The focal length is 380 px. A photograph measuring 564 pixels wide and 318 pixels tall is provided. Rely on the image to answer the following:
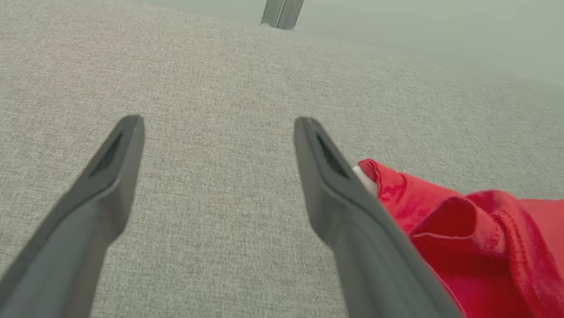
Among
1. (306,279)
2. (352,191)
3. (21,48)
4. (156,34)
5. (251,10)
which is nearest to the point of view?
(352,191)

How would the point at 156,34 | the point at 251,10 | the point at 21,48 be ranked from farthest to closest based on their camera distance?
the point at 251,10
the point at 156,34
the point at 21,48

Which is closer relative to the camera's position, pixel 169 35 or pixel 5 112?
pixel 5 112

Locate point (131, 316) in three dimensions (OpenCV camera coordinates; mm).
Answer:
(-72, 76, 181)

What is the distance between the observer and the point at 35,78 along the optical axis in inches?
10.31

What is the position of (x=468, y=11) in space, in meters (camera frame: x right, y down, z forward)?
(0.367, -0.296, 0.790)

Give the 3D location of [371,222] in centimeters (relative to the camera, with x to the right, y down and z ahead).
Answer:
(1.7, 1.2, 8.0)

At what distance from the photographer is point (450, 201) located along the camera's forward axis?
198 mm

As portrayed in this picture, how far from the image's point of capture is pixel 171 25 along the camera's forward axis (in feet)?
1.256

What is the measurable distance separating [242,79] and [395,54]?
0.246 metres

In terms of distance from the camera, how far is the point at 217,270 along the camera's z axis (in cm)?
20.9

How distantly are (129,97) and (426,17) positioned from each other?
0.700 metres

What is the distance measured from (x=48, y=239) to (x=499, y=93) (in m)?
0.508

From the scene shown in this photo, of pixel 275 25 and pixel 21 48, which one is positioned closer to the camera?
pixel 21 48

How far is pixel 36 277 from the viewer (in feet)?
0.190

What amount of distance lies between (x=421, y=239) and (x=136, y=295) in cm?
14.4

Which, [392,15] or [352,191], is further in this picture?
[392,15]

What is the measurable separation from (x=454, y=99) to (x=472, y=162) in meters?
0.104

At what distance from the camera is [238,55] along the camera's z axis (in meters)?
0.368

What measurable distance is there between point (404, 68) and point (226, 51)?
21.6 cm

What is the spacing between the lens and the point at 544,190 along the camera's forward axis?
1.137 ft

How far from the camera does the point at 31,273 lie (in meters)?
0.058

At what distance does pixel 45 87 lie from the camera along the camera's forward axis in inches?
10.13
